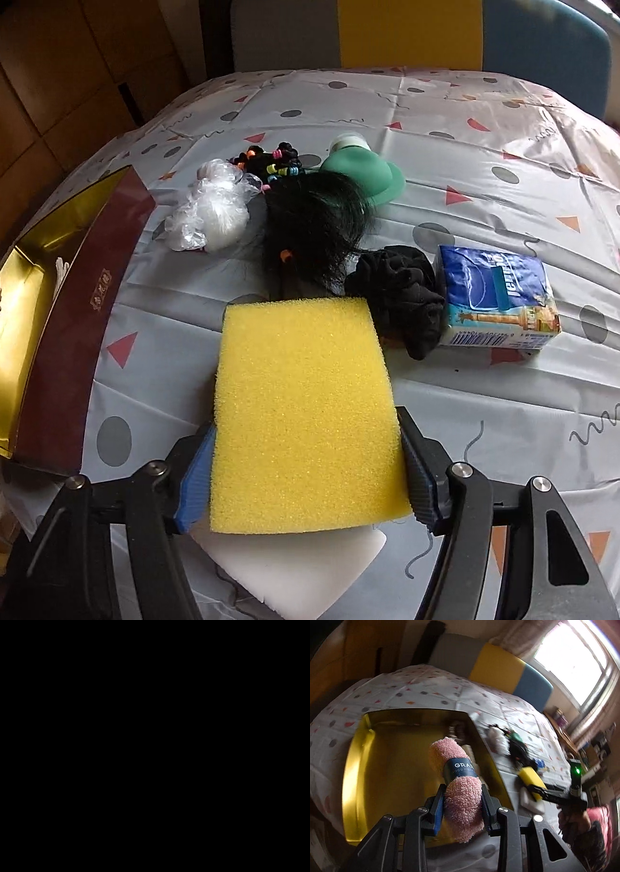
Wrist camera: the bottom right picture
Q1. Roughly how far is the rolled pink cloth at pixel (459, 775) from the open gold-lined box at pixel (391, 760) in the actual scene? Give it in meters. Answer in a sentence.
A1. The rolled pink cloth at pixel (459, 775) and the open gold-lined box at pixel (391, 760) sit about 0.18 m from each other.

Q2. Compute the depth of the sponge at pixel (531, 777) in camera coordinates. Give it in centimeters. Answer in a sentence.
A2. The sponge at pixel (531, 777) is at a depth of 28 cm.

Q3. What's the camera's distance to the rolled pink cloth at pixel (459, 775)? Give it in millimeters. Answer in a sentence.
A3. The rolled pink cloth at pixel (459, 775) sits 113 mm from the camera.

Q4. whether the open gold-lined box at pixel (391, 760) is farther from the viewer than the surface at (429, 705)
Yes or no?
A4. No.

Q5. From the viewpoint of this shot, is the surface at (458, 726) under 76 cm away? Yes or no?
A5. Yes.

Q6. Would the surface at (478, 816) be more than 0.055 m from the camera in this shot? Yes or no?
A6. Yes.

